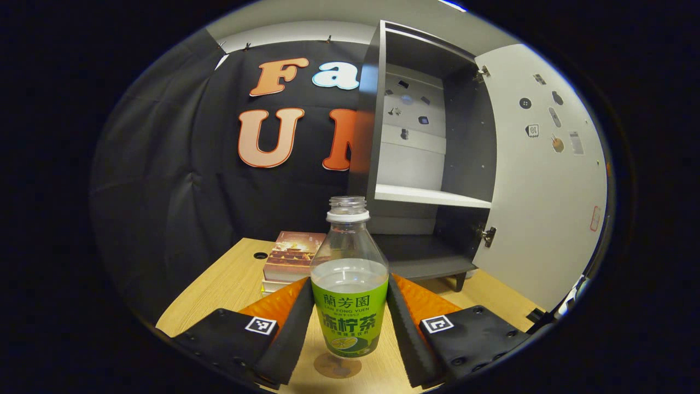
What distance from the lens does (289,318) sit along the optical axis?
0.076 meters

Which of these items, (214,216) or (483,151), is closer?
(483,151)

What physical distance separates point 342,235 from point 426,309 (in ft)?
0.273

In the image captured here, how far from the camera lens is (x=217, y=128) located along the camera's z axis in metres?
0.615

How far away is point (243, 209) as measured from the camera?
0.722 metres

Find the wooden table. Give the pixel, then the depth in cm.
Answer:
(219, 288), 31.9 cm

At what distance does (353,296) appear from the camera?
101 millimetres

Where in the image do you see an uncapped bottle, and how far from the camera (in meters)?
[350,285], 0.105 meters

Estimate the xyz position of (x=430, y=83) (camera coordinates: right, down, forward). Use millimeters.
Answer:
(365, -581, 552)

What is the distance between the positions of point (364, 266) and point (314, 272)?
1.49 inches

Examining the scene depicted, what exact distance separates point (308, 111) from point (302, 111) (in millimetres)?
27

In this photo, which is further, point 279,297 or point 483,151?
point 483,151

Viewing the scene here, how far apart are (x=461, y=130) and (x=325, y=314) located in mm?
692

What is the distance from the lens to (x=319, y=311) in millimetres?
116

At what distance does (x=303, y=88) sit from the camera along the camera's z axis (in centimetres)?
64.0

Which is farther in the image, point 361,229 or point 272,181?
point 272,181

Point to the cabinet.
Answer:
(437, 163)

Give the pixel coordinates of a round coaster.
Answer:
(336, 365)

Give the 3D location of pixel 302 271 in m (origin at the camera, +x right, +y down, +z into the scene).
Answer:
(-0.105, 0.185, 0.353)

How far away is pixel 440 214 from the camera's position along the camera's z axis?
0.582 metres

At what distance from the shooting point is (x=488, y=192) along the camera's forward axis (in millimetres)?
381
